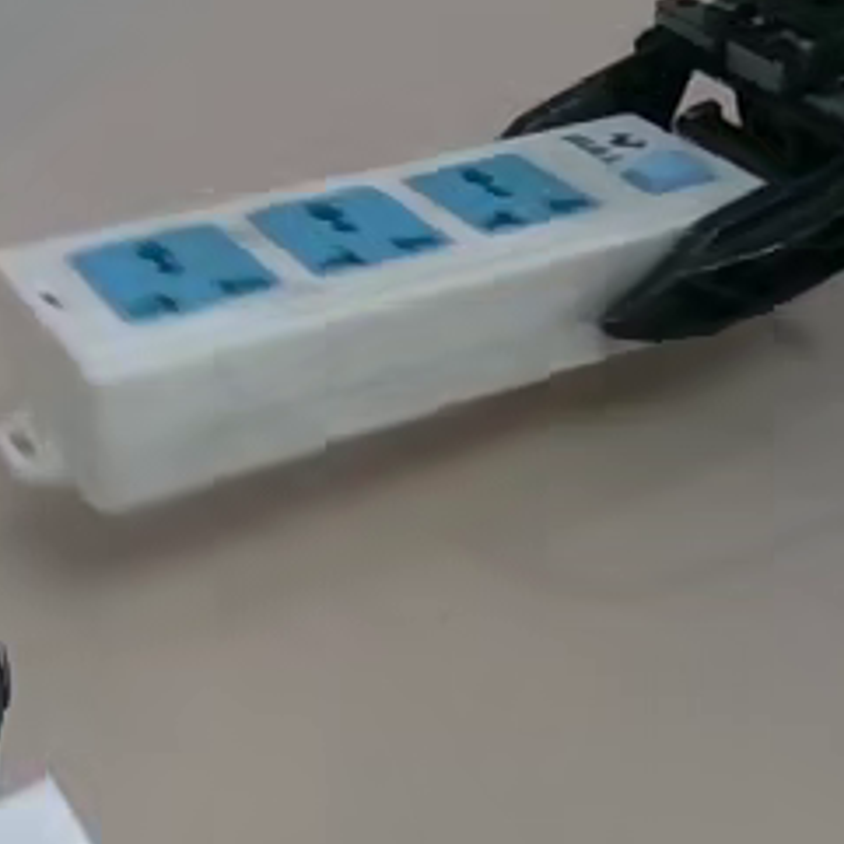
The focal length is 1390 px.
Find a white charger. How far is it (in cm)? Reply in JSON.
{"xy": [197, 348], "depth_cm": 26.7}
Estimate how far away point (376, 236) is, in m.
0.30
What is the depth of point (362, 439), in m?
0.34
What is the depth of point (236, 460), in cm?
28.6
